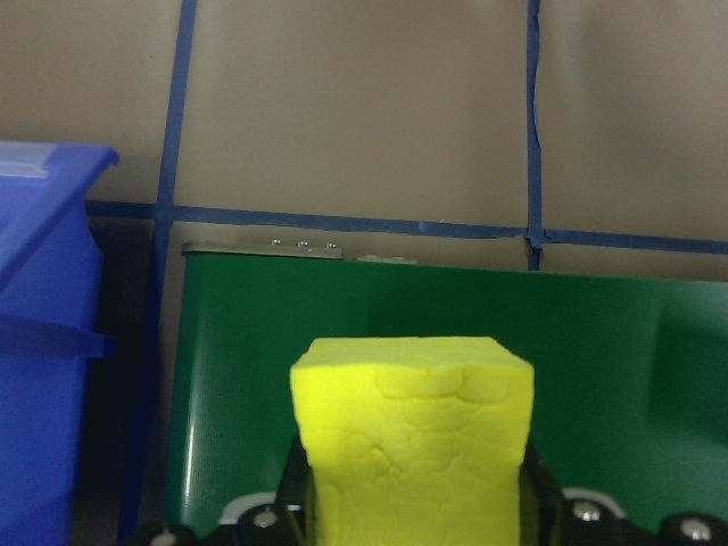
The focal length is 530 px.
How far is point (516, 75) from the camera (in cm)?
37.1
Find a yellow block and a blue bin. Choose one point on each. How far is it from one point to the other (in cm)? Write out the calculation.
Yellow block: at (413, 423), depth ≈ 13.5 cm
Blue bin: at (49, 253), depth ≈ 24.5 cm
Difference in the image plane ≈ 16.7 cm
Depth difference = 24.5 − 13.5 = 11.0 cm
Total distance = √(difference in the image plane² + depth difference²) = √(16.7² + 11.0²) = 20.0 cm
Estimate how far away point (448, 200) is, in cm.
35.0
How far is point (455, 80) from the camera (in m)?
0.366
